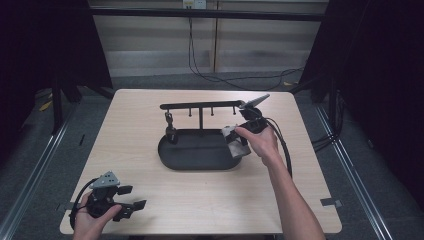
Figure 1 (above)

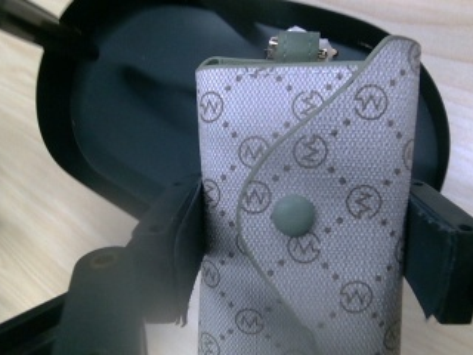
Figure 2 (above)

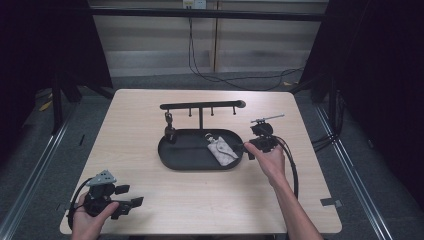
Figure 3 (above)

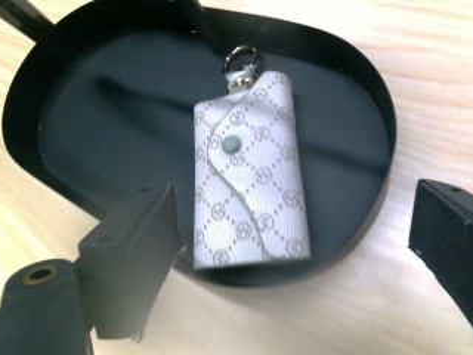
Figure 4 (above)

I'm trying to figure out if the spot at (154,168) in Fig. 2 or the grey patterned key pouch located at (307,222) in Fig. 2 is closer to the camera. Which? The grey patterned key pouch located at (307,222) in Fig. 2
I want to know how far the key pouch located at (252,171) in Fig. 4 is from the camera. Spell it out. One hundred sixty-six millimetres
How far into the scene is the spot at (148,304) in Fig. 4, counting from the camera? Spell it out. Eighty-one millimetres
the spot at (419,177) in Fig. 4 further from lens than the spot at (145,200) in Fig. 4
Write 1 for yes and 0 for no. 1
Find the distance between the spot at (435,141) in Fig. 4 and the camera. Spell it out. One hundred sixty-two millimetres
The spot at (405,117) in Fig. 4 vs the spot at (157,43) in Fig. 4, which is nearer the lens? The spot at (405,117) in Fig. 4
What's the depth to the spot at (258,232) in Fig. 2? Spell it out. Eighty-one millimetres
